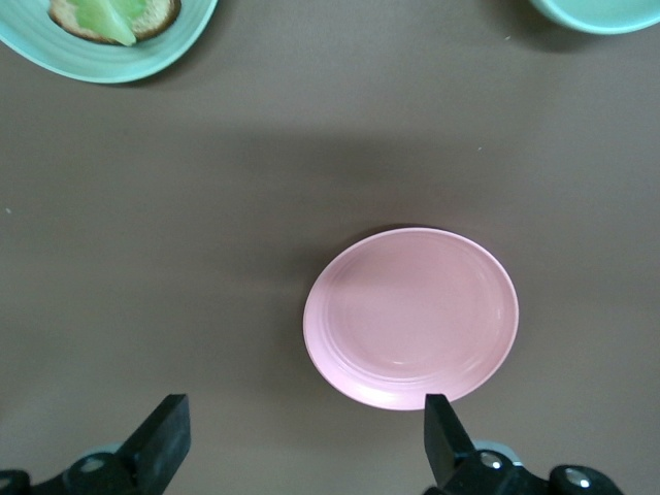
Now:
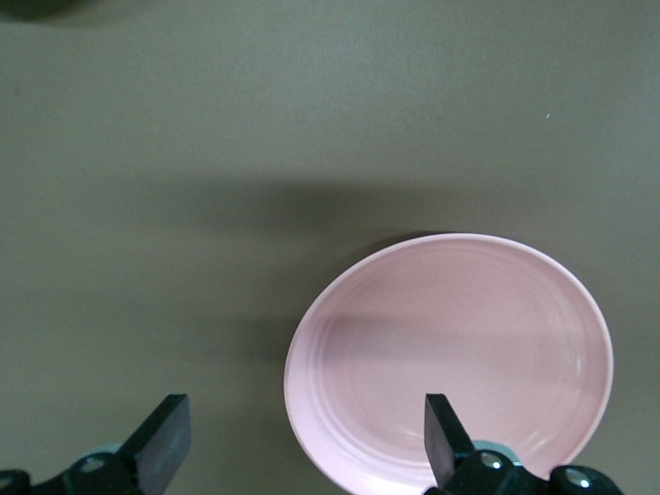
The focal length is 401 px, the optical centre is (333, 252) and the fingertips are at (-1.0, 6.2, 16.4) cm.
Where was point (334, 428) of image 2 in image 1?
[335, 353]
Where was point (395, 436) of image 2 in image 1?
[376, 360]
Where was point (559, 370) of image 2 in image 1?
[487, 316]
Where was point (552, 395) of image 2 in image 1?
[482, 332]
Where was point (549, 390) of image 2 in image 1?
[480, 329]
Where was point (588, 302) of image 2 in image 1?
[503, 275]
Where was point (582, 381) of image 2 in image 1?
[501, 323]
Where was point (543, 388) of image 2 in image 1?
[477, 328]
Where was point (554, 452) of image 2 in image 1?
[482, 370]
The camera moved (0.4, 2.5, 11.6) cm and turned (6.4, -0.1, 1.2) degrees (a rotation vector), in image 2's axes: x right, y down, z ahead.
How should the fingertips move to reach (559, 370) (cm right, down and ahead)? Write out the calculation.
Match in image 1: (487, 316)
Lens distortion: small
Corrected for the turn = (487, 316) rotated by (-6.4, 0.1, -1.2) degrees = (493, 360)
Shift in x = 493 − 559 = -66 px
Pixels from centre = 493 − 333 = 160 px
Depth = (focal length × move right − pixels from centre × move ahead) ÷ shift = (401 × 0.4 − 160 × 11.6) ÷ (-66) = (160.4 − 1856) ÷ (-66) = -1695.6 ÷ (-66) = 25.7 cm
Right of the camera ≈ 14.6 cm
Down from the camera ≈ 7.7 cm
Offset = (right, down, depth) − fingertips = (14.6, 7.7, 25.7) − (-1.0, 6.2, 16.4) = (15.6, 1.5, 9.3) cm
Between the fingers? no
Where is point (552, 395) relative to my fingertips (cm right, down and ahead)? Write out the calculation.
Match in image 1: (482, 332)
Lens distortion: small
Corrected for the turn = (482, 332) rotated by (-6.4, 0.1, -1.2) degrees = (489, 377)
Shift in x = 489 − 552 = -63 px
Pixels from centre = 489 − 333 = 156 px
Depth = (focal length × move right − pixels from centre × move ahead) ÷ shift = (401 × 0.4 − 156 × 11.6) ÷ (-63) = (160.4 − 1809.6) ÷ (-63) = -1649.2 ÷ (-63) = 26.2 cm
Right of the camera ≈ 14.5 cm
Down from the camera ≈ 9.5 cm
Offset = (right, down, depth) − fingertips = (14.5, 9.5, 26.2) − (-1.0, 6.2, 16.4) = (15.5, 3.3, 9.8) cm
Between the fingers? no
